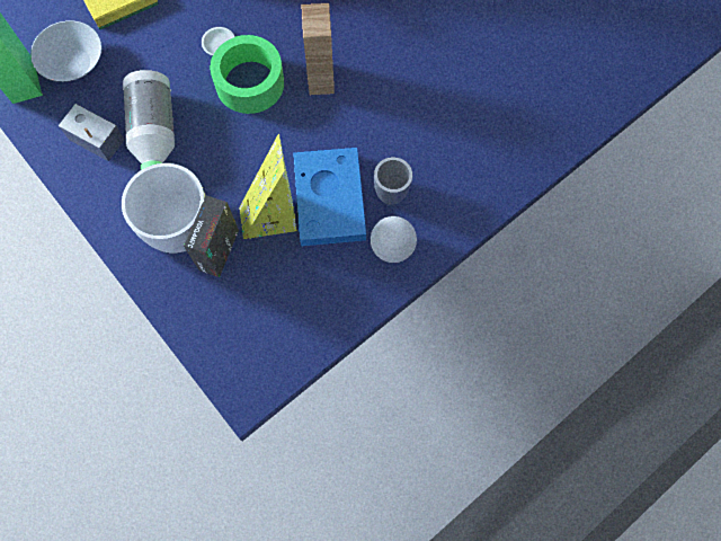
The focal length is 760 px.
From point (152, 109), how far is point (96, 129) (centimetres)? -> about 8.8 cm
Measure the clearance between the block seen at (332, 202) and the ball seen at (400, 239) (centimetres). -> about 0.8 cm
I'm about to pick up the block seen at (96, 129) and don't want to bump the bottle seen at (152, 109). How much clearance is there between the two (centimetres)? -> about 1.2 cm
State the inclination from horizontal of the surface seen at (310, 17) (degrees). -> about 0°
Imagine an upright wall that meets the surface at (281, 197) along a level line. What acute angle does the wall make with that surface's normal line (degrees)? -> about 90°
